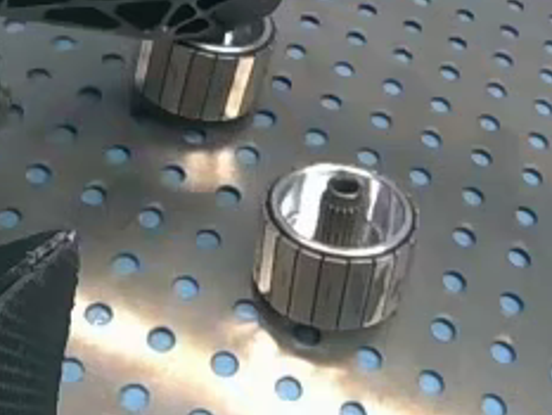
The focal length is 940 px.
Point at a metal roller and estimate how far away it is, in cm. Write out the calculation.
Location: (339, 224)
Endpoints: (322, 328), (349, 167)
Apparent span = √((349 - 322)² + (328 - 167)²) = 163 px
Real span ≈ 3.9 cm
Distance = focal length × real span / apparent span = 940 × 3.9 / 163 = 22.5 cm
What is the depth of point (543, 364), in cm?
23.4
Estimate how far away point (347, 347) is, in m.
0.225
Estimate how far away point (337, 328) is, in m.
0.218
